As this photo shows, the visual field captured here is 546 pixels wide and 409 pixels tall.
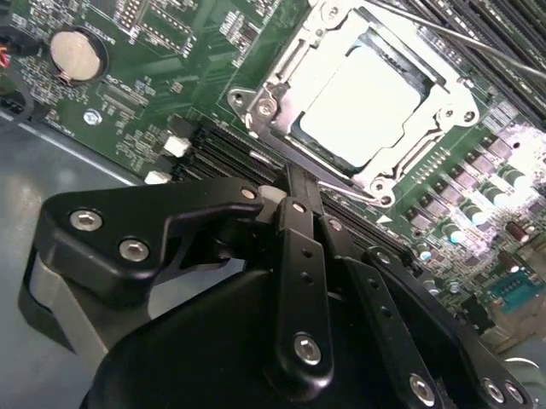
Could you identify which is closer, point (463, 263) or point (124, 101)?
point (124, 101)

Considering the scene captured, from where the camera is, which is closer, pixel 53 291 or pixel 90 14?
pixel 53 291

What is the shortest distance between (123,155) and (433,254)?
185 millimetres

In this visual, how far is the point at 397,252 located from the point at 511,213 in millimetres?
67

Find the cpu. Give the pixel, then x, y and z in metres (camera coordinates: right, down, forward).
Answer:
(363, 97), at (0.041, -0.047, 0.150)

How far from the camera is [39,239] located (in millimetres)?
69

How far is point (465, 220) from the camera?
0.633 feet

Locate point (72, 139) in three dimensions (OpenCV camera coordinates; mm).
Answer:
(-100, -32, 169)

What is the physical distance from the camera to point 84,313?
0.065m

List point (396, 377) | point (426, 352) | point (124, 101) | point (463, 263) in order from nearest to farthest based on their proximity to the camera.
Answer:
point (396, 377), point (426, 352), point (124, 101), point (463, 263)

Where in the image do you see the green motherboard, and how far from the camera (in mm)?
(179,60), 150 mm

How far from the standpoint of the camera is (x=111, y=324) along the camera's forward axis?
0.216 ft

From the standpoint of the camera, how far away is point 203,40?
14.6 cm

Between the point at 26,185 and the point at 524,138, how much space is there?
0.832ft

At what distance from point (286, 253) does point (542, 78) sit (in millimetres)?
149

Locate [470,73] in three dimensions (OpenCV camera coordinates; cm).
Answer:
(9.0, -5.9, 15.2)

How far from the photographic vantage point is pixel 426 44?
0.145 meters

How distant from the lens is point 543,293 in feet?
0.667

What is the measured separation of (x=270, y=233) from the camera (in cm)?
11.2
